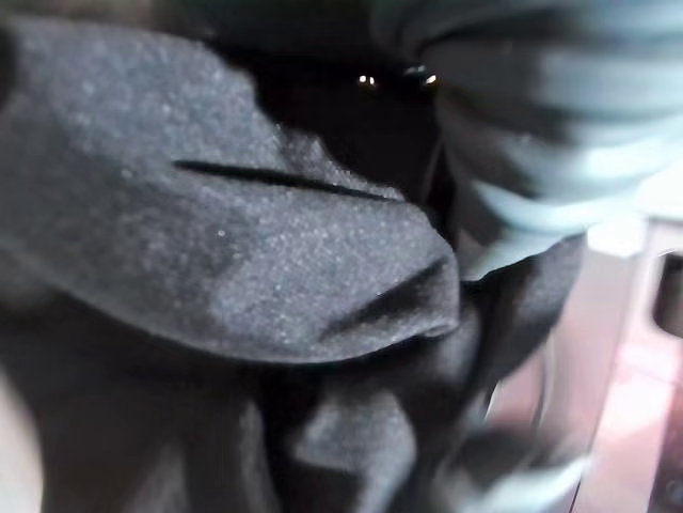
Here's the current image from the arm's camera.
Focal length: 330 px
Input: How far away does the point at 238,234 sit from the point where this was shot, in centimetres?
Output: About 6.6 cm.
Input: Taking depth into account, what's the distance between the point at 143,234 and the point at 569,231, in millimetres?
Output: About 85 mm.
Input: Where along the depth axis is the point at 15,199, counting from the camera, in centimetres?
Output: About 6.1 cm.
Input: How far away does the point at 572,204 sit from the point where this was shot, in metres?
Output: About 0.063 m.
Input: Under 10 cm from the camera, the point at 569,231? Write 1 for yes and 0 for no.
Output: 1
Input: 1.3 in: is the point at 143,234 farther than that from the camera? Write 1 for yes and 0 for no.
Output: 1
